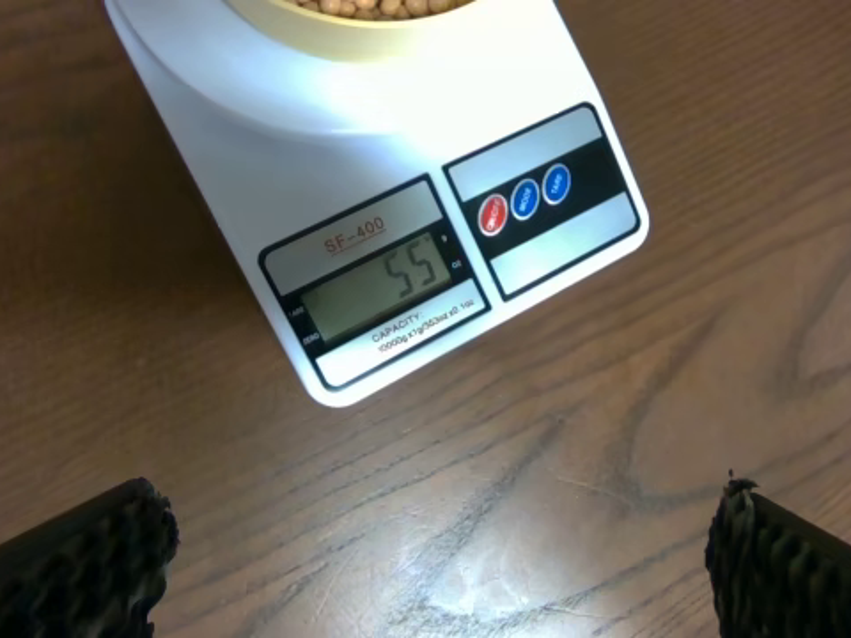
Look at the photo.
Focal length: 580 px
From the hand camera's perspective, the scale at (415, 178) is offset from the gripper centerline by 2.7 cm up.
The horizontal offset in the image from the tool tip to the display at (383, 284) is 2.3 cm left.
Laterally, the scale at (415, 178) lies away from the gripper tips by 1.2 cm left.
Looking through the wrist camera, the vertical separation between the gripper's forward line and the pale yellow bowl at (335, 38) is 7.2 cm up.
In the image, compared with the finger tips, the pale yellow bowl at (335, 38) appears higher.
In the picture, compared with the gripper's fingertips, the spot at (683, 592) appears lower.
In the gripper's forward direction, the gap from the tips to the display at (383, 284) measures 12.0 cm.
